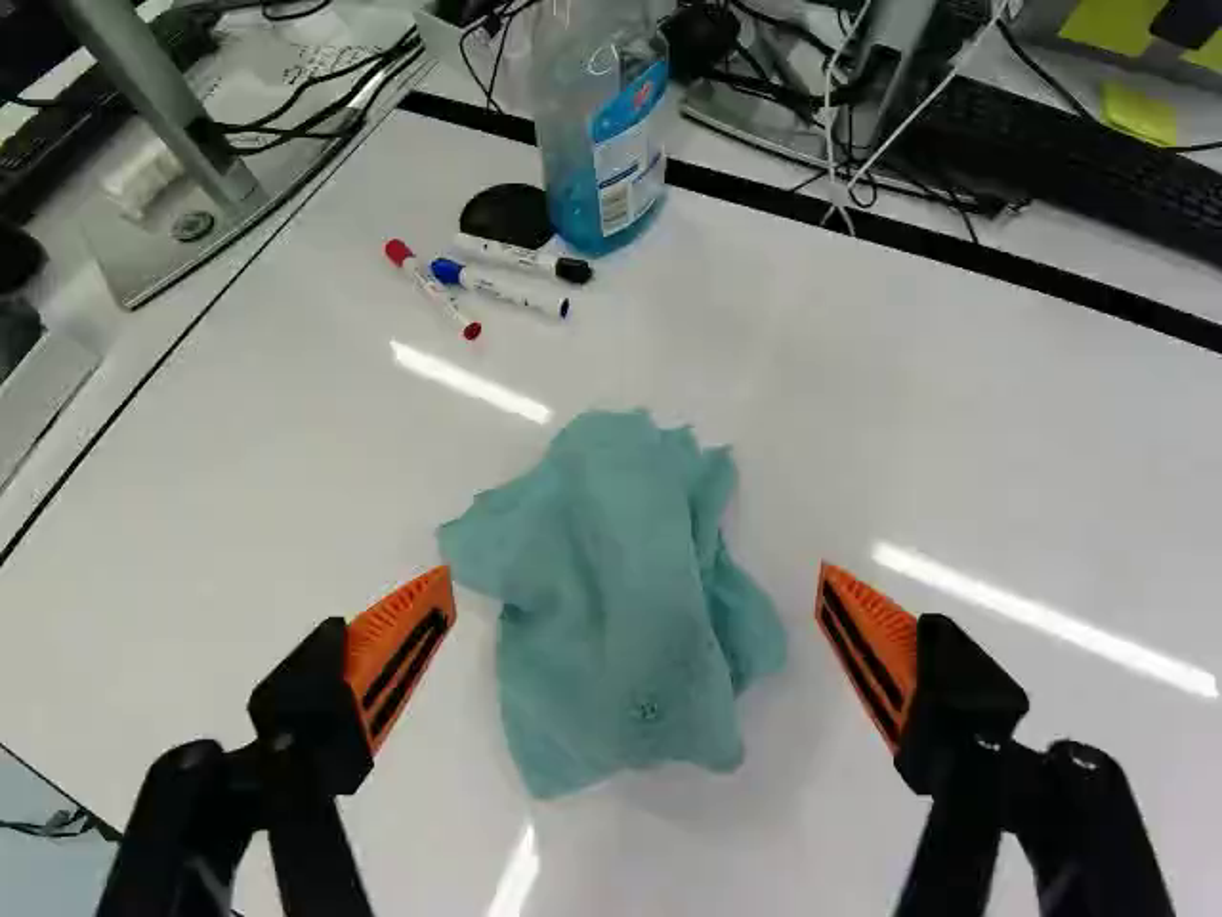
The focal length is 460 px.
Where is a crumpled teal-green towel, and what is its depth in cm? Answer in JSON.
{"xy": [623, 602], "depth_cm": 22.8}
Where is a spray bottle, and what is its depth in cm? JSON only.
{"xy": [602, 134], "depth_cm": 29.8}
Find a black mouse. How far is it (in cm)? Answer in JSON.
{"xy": [506, 214], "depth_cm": 39.6}
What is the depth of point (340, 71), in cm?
47.7
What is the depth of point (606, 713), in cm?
21.8
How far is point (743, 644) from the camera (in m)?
0.258
